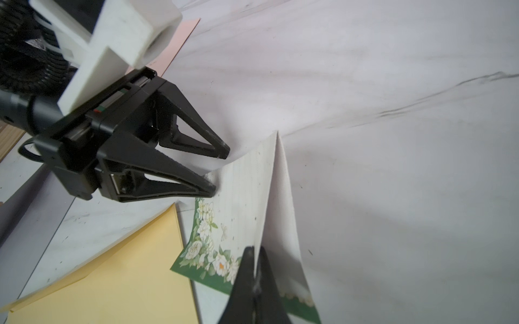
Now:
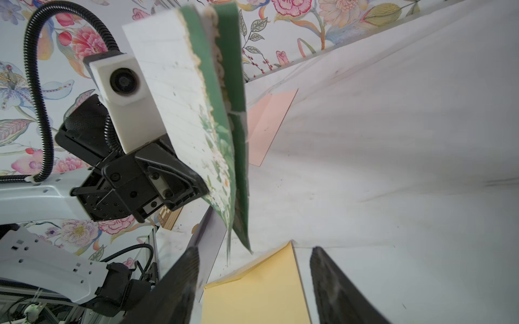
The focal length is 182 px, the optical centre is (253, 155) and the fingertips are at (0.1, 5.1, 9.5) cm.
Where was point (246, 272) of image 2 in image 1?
[95, 263]
